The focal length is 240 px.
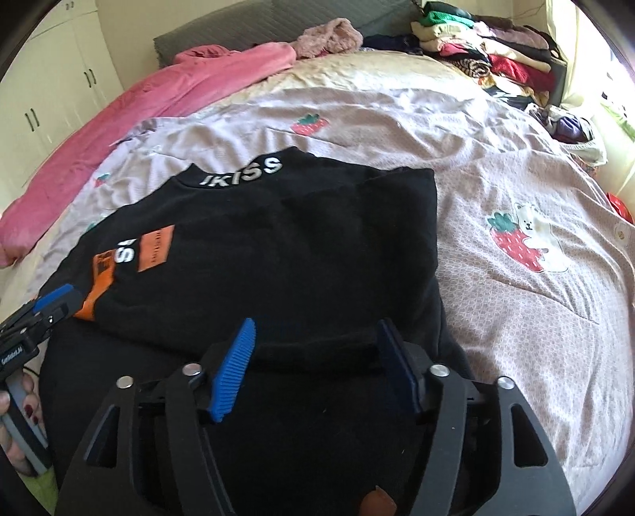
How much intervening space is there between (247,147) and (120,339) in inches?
10.94

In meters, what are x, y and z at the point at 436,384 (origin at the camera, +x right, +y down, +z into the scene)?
(0.040, 0.041, 0.065)

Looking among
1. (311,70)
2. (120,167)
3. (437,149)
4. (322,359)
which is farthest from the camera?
(311,70)

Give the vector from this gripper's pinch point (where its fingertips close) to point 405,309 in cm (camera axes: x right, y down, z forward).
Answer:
(5.1, -0.8, 0.4)

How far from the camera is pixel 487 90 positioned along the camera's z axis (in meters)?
0.852

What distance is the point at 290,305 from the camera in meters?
0.151

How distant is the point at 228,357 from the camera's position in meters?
0.082

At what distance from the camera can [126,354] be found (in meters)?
0.137

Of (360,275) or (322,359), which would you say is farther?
(360,275)

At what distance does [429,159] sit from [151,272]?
11.77 inches

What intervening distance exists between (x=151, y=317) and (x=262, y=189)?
0.151 m

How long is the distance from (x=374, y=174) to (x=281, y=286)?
13.4 centimetres

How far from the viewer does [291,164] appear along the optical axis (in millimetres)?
238

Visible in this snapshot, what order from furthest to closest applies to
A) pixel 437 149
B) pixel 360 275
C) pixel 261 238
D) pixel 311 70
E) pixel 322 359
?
pixel 311 70 > pixel 437 149 > pixel 261 238 > pixel 360 275 > pixel 322 359

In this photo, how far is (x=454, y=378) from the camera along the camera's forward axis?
0.065 m

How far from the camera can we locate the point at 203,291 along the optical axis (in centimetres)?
16.3

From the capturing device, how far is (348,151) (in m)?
0.258

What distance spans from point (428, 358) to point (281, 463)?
0.091m

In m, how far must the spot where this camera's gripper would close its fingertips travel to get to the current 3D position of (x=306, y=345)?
0.013

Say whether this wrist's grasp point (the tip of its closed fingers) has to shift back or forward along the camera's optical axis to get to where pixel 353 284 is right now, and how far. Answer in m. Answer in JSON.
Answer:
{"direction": "forward", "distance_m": 0.024}

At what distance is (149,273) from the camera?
0.181 meters

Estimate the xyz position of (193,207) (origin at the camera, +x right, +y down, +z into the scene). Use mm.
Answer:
(-125, -55, 225)

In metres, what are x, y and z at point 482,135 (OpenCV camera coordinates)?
(0.233, -0.174, 0.248)

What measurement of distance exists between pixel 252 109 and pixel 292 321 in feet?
1.322

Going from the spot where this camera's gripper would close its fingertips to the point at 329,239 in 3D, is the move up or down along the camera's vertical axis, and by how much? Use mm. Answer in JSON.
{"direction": "up", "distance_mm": 51}

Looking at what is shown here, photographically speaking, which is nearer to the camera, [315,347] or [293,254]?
[315,347]
